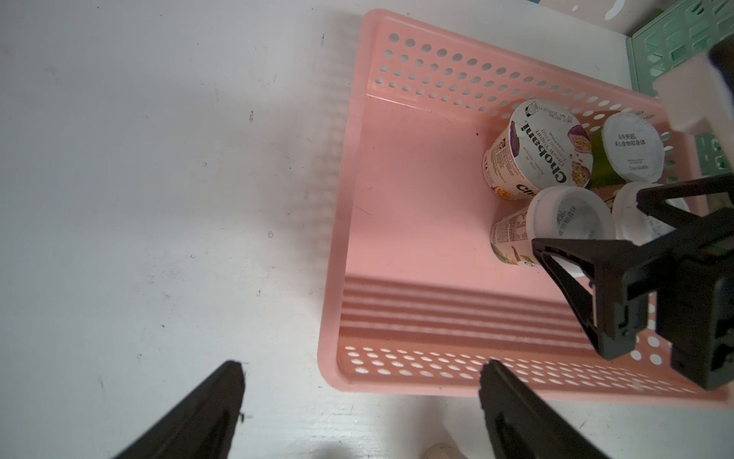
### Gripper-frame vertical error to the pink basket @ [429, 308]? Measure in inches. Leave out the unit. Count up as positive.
-3.6

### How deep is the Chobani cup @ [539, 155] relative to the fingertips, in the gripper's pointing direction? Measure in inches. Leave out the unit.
7.0

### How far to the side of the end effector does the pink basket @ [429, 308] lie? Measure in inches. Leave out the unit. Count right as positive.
2.5

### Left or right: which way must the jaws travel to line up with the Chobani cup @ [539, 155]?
right

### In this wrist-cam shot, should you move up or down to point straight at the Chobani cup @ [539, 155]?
up

